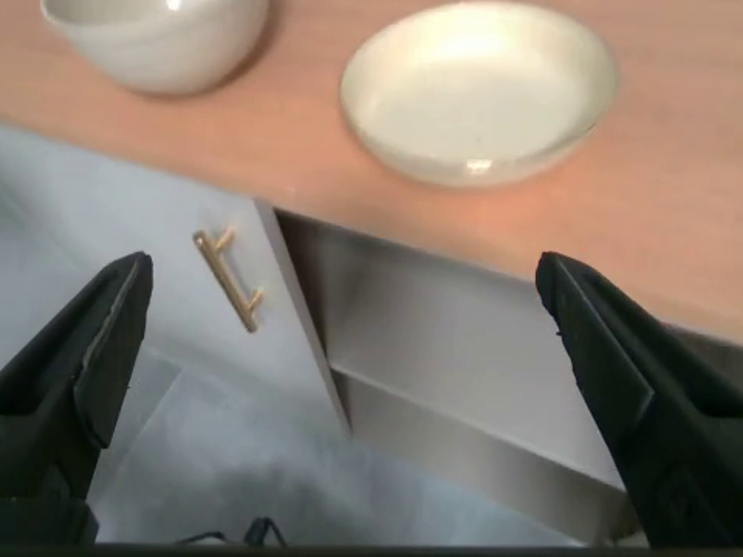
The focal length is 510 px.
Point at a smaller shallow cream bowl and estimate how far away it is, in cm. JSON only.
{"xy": [479, 85], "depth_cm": 30.1}
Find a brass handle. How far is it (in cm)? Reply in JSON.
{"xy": [211, 248], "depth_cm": 39.9}
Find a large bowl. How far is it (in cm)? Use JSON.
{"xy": [166, 45], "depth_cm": 29.1}
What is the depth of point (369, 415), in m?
0.875
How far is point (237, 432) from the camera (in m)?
1.021
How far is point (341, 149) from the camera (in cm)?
30.1
